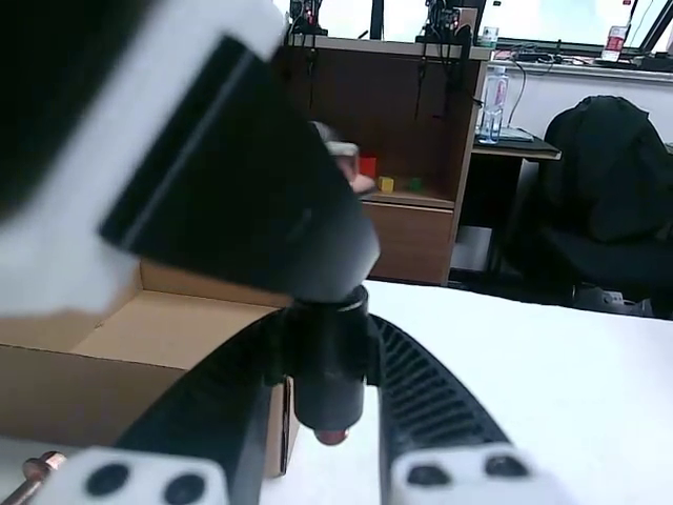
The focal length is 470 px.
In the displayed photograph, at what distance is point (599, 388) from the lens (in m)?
0.30

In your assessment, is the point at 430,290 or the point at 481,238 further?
the point at 481,238

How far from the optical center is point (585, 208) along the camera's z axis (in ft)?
5.45

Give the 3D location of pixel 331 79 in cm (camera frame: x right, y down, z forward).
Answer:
(-4.1, -48.7, 133.3)

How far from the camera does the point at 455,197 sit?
1.13 metres

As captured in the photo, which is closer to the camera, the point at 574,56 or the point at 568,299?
the point at 568,299

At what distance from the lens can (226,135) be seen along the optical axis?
0.06m

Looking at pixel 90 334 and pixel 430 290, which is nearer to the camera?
pixel 90 334

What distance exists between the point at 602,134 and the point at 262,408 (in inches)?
71.87

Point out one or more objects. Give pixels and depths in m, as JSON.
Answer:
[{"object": "short black cylindrical sleeve", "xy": [327, 387], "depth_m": 0.118}]

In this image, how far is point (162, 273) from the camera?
14.01 inches

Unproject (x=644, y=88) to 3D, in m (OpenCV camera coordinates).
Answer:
(1.102, -0.606, 1.756)

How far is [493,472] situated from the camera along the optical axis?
0.07 meters

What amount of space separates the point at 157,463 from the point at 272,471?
0.493 feet

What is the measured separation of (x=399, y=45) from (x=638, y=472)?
96.2 centimetres

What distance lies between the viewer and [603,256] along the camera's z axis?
5.129 ft

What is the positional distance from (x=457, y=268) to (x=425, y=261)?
92.7 centimetres

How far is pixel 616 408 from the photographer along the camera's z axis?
0.932 feet
